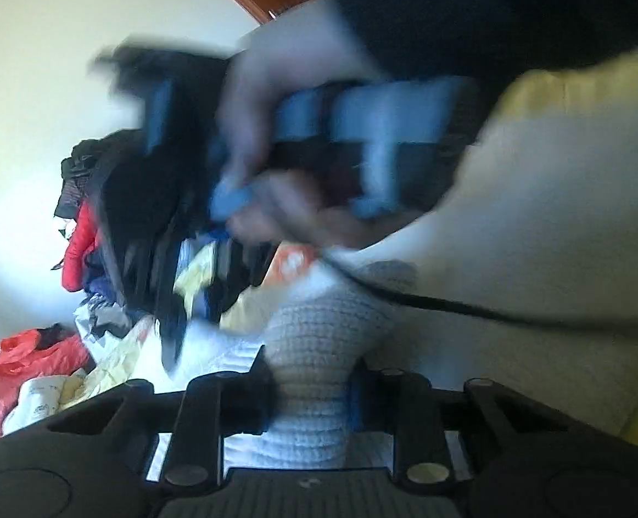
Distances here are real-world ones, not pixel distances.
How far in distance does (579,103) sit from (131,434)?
0.275 m

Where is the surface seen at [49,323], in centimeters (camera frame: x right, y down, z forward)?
(-184.9, 45.0, 236.3)

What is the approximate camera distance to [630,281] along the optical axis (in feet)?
0.388

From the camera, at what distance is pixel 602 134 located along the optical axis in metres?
0.176

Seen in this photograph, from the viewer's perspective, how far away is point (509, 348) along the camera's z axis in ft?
0.461

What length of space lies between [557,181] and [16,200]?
276.9cm

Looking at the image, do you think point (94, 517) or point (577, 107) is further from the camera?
point (577, 107)

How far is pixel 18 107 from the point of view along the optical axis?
1.866 m

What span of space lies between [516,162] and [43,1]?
8.954 ft

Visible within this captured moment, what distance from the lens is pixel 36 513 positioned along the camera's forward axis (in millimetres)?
42

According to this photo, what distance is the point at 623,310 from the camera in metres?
0.113

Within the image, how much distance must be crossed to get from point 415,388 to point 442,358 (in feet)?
0.241

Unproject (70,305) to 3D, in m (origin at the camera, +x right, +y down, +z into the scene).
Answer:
(-1.635, 0.311, 2.349)

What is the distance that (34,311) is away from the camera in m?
2.313

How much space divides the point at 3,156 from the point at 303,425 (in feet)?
9.026

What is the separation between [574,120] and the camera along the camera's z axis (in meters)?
0.201

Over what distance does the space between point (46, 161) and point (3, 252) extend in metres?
0.722

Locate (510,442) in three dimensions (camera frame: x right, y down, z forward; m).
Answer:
(0.036, 0.034, 0.065)

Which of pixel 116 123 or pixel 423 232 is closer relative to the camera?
pixel 423 232

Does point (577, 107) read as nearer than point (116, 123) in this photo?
Yes

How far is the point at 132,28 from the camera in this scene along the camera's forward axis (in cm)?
189.6

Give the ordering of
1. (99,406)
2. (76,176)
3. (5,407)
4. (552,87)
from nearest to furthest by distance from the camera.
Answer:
1. (99,406)
2. (552,87)
3. (5,407)
4. (76,176)

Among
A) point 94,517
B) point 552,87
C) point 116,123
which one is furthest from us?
point 116,123
